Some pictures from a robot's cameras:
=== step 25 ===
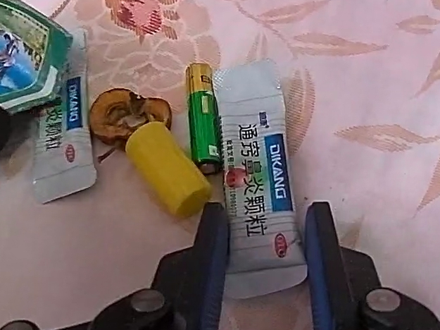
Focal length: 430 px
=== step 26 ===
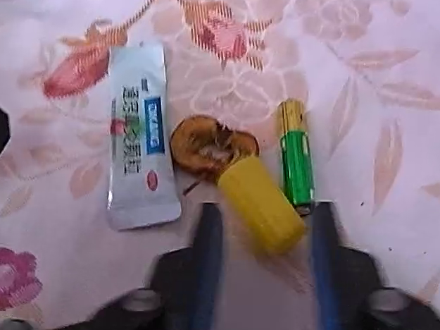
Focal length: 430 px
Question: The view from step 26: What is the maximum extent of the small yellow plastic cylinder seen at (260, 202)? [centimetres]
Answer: 3.3 cm

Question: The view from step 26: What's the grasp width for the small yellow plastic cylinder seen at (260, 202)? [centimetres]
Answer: 1.6 cm

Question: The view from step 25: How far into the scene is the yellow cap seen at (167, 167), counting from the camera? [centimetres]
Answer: 13.1 cm

